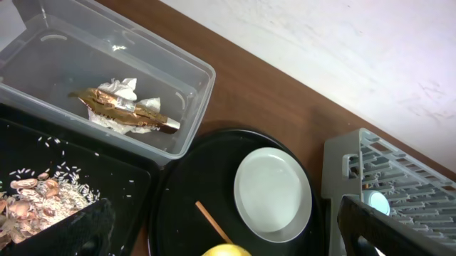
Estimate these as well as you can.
(1) Sideways, where's the wooden chopstick located at (213, 222) compared to the fingertips? Answer in centimeters.
Solution: 2.8 centimetres left.
(2) As viewed from the wrist camera, by how much is the wooden chopstick located at (213, 222) above or below the gripper's line? Answer in centimeters.
Solution: 26.6 centimetres down.
(3) Along the approach direction, how far is the white tissue located at (125, 89) past the fingertips? Answer in centimeters.
Solution: 30.0 centimetres.
(4) Relative to the gripper, how far over to the left or right is the white tissue located at (125, 89)? Answer in centimeters.
Solution: 17.1 centimetres left.
(5) Could you estimate how far the wooden chopstick located at (213, 222) is from the camera? Answer in centimeters.
Solution: 42.0 centimetres.
